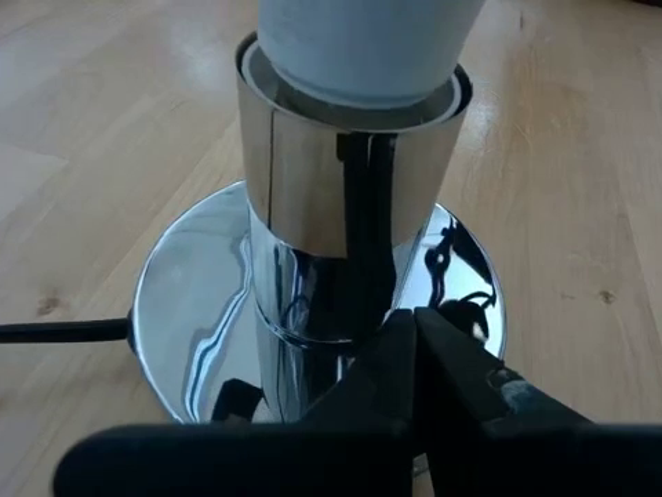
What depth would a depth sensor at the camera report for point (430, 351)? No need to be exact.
8 cm
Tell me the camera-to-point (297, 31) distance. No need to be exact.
7 cm
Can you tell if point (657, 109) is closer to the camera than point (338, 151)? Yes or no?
No
